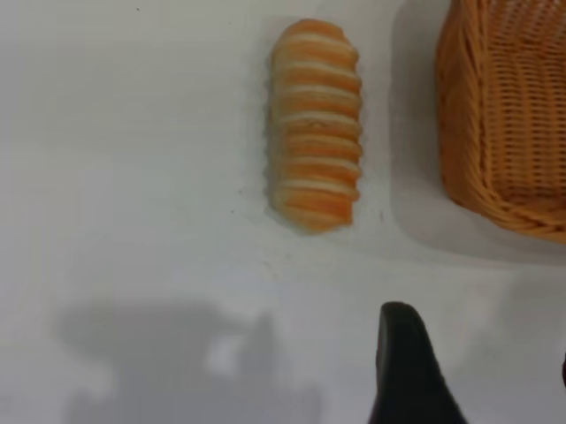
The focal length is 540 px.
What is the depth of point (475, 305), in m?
0.393
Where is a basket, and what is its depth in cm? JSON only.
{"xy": [501, 48], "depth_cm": 42.7}
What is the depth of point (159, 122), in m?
0.369
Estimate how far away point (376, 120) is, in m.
0.407
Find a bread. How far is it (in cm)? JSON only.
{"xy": [315, 106], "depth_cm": 35.4}
